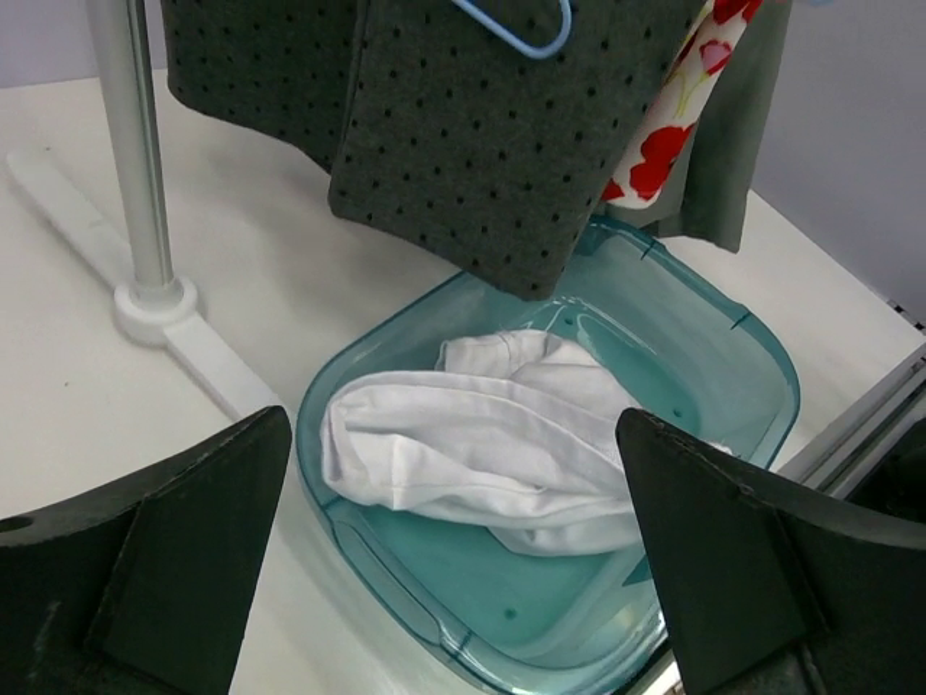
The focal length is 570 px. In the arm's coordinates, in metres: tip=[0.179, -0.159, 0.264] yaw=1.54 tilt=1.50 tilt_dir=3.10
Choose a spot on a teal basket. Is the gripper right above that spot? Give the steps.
Teal basket: at (544, 626)
Where the gripper would land: (384, 593)
Offset right in the image ≈ 0.114 m
Offset up in the image ≈ 0.003 m
Image right, in the arm's axes = (cos(yaw), sin(yaw)) = (cos(1.54), sin(1.54)) = (0.031, 1.000)
Image up, in the arm's axes = (-sin(yaw), cos(yaw)) = (-1.000, 0.031)
Move = offset right * image right + offset up * image up = 0.114 * (0.031, 1.000) + 0.003 * (-1.000, 0.031) = (0.001, 0.114) m
New position = tip + move = (0.179, -0.159) + (0.001, 0.114) = (0.180, -0.045) m
Distance to move = sqrt(0.001^2 + 0.114^2) = 0.114 m
Lined up (within 0.02 m)? 0.114 >= 0.02, so no
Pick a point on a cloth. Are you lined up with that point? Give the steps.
Cloth: at (499, 442)
Where the gripper would land: (384, 593)
Offset right in the image ≈ 0.059 m
Offset up in the image ≈ 0.088 m
Image right, in the arm's axes = (cos(yaw), sin(yaw)) = (cos(1.54), sin(1.54)) = (0.031, 1.000)
Image up, in the arm's axes = (-sin(yaw), cos(yaw)) = (-1.000, 0.031)
Move = offset right * image right + offset up * image up = 0.059 * (0.031, 1.000) + 0.088 * (-1.000, 0.031) = (-0.086, 0.062) m
New position = tip + move = (0.179, -0.159) + (-0.086, 0.062) = (0.093, -0.097) m
Distance to move = sqrt((-0.086)^2 + 0.062^2) = 0.106 m
Lined up (within 0.02 m)? 0.106 >= 0.02, so no
